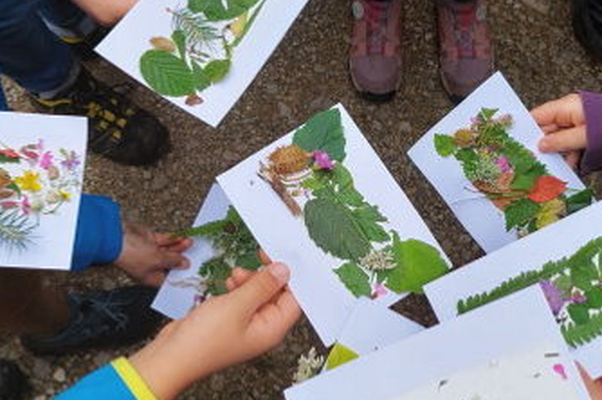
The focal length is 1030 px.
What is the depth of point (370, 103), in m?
1.064
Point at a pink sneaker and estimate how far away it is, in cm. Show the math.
Position in the image: (464, 45)
Opposite edges: (460, 2), (465, 96)
Size in the image = √((465 - 460)² + (96 - 2)²) = 94 px
Physical size ≈ 9.5 cm
Depth = focal length × physical size / size in the image = 1030 × 9.5 / 94 = 104.1 cm
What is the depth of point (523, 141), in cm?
76.1
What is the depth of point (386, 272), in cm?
71.6
